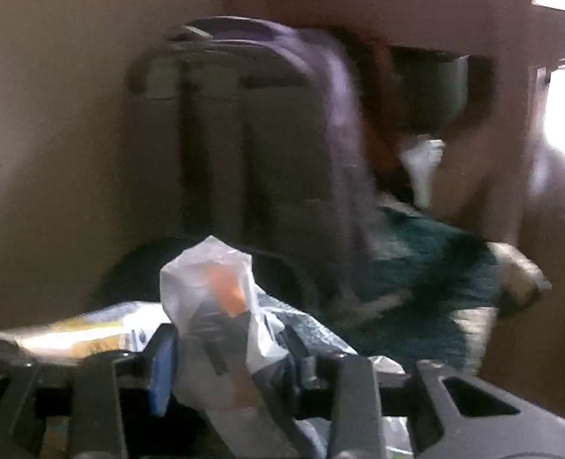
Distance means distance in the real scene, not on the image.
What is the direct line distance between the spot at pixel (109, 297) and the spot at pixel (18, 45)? 34.5 centimeters
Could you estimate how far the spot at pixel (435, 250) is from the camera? 69.5 centimeters
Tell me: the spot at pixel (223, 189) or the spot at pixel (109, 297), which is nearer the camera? The spot at pixel (109, 297)
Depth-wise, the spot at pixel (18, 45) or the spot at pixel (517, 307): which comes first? The spot at pixel (18, 45)
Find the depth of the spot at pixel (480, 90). 149.0 centimeters
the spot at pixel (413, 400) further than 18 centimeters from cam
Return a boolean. False
